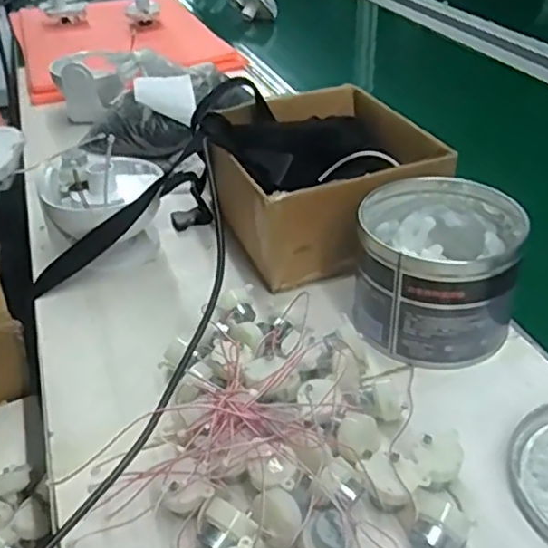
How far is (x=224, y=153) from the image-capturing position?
60.5 cm

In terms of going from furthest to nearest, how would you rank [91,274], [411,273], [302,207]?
[91,274], [302,207], [411,273]

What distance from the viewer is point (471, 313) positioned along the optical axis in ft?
1.58

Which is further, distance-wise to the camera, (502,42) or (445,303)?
(502,42)

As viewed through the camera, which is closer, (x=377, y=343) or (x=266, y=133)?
(x=377, y=343)

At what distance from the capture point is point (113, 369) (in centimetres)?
53.0

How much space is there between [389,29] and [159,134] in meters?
0.95

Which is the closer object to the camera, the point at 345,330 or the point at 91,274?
the point at 345,330

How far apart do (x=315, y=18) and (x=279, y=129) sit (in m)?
2.02

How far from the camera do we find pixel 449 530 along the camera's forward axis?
387 mm

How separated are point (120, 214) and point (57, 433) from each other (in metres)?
0.21

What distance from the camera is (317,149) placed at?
2.240ft

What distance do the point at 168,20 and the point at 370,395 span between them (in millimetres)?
1038

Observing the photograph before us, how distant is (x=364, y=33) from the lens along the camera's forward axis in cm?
157.8

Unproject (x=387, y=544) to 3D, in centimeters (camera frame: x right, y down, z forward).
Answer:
(6.8, 16.3, 39.3)

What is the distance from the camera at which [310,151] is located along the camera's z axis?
68.1 cm

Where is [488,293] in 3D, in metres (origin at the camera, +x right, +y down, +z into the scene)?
(0.159, 0.015, 0.481)

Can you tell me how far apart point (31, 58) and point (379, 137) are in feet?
2.66

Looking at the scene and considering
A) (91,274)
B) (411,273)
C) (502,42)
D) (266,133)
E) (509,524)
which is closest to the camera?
(509,524)

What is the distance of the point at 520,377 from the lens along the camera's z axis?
490mm

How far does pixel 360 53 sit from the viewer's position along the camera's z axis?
160.7 cm

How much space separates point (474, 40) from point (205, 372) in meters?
1.02

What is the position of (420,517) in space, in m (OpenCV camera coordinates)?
(0.086, 0.143, 0.385)
